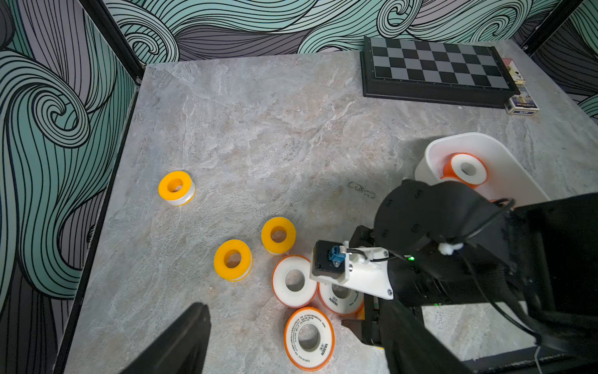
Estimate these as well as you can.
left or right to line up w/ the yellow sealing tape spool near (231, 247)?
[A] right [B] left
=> [B]
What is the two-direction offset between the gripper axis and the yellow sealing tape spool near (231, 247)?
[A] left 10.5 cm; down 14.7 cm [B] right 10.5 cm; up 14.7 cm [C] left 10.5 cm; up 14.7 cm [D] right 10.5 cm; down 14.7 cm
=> [A]
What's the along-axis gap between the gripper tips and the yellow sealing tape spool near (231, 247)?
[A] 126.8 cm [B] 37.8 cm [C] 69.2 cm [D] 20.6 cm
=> [D]
